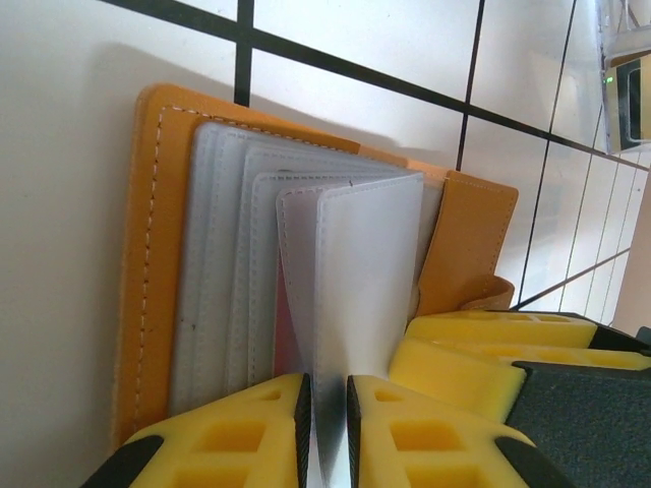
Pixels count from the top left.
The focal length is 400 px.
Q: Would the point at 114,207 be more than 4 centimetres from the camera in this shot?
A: Yes.
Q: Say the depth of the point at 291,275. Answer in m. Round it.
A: 0.09 metres.
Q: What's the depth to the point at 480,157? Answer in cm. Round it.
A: 17 centimetres.
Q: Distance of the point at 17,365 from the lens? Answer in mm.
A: 67 millimetres.
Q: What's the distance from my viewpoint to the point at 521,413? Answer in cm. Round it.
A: 9 centimetres.
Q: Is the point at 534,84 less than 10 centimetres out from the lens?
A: No.
